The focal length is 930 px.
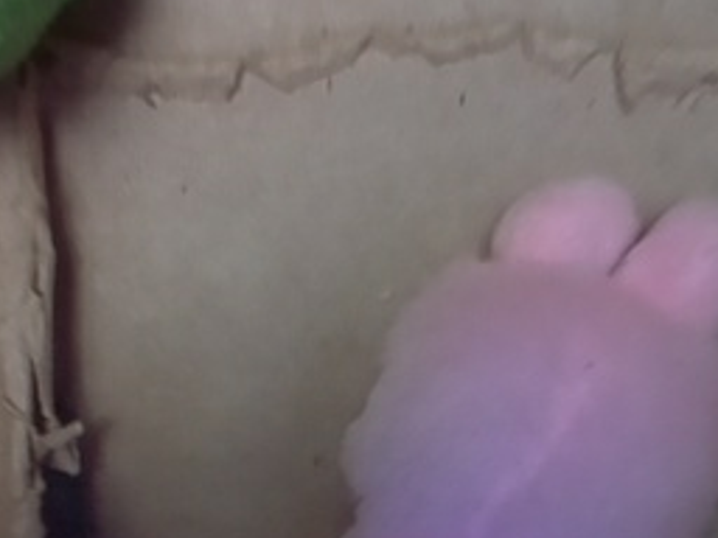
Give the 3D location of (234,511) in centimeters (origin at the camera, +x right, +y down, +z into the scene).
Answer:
(-1.8, 3.4, 12.8)

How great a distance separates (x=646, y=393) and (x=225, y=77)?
2.61 inches

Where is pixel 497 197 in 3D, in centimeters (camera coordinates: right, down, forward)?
(1.8, -1.0, 12.5)

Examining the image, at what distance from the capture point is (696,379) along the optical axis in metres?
0.10

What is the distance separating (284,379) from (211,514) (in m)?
0.02

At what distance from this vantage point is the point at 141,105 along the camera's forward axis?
4.91 inches

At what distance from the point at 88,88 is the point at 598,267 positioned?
0.228 ft

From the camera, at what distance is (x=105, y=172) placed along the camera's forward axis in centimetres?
12.5

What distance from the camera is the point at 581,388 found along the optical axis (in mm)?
97

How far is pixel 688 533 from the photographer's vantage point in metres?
0.10

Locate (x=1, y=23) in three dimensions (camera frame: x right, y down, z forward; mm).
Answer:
(-35, -24, 95)

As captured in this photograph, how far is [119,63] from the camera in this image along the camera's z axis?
0.12 meters

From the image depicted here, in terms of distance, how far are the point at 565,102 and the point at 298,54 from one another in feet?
0.12

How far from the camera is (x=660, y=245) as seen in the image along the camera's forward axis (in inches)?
4.56

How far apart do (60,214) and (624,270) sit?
74mm

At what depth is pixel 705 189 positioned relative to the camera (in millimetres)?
124

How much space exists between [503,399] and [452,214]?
3.4 cm

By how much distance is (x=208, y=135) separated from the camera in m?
0.12
